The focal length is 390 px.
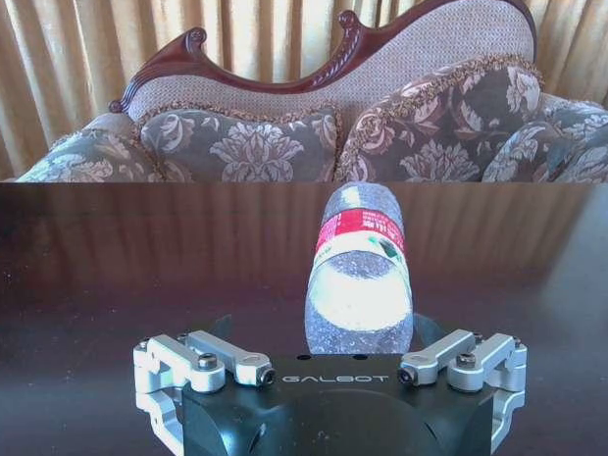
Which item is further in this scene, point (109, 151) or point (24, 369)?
point (109, 151)

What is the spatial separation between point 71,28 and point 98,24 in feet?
0.420

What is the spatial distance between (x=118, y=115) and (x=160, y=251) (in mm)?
1331

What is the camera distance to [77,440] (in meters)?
0.188

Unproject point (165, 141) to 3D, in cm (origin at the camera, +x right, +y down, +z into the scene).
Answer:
(-45.3, -28.2, 126.1)

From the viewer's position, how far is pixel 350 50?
1510 mm

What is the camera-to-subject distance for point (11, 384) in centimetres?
21.1

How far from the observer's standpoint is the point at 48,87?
1.893 meters

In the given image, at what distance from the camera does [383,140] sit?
1.353 m

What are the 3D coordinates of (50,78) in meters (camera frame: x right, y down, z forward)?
(-1.240, -0.730, 1.880)

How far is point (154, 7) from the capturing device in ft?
5.930

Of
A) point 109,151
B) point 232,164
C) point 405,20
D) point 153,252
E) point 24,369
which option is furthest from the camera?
point 405,20

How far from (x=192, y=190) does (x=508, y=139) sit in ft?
4.333

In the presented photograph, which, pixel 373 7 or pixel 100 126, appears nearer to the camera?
pixel 100 126

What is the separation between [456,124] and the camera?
1.374 meters

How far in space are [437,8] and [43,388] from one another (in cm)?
168.7

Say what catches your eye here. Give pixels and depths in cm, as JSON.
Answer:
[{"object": "bottle", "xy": [361, 276], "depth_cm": 22.7}]

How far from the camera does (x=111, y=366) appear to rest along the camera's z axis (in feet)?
0.738
